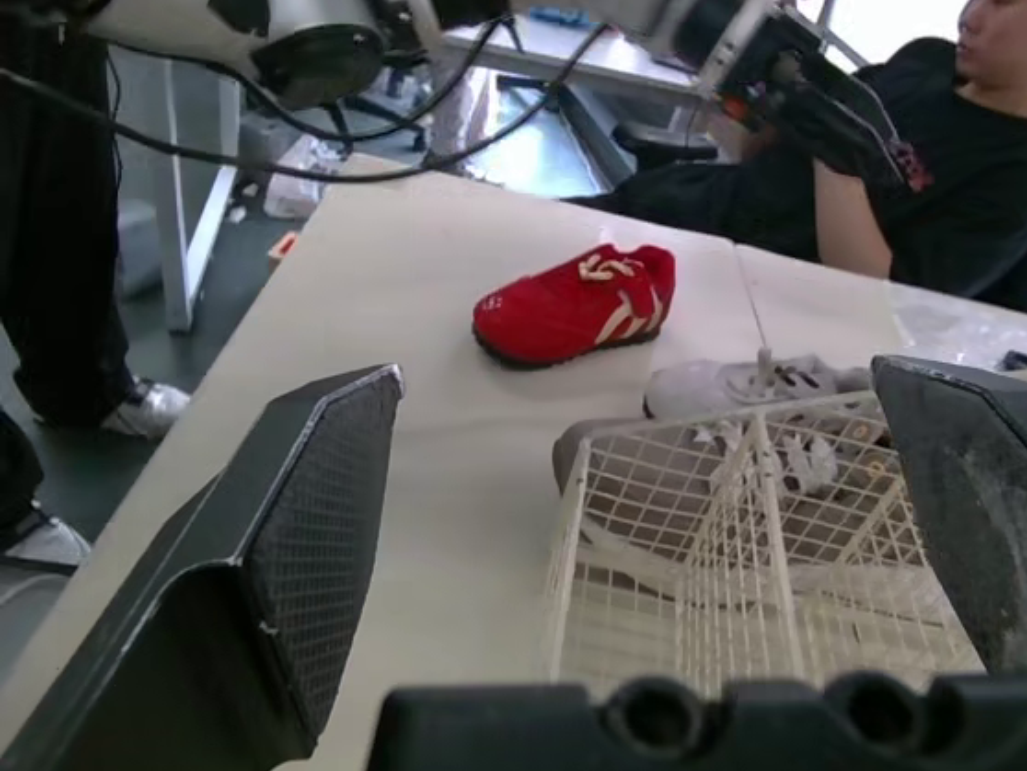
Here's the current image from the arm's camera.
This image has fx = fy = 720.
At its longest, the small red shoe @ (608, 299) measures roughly 15.5 cm.
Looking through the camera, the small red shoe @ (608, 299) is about 50.8 cm away.
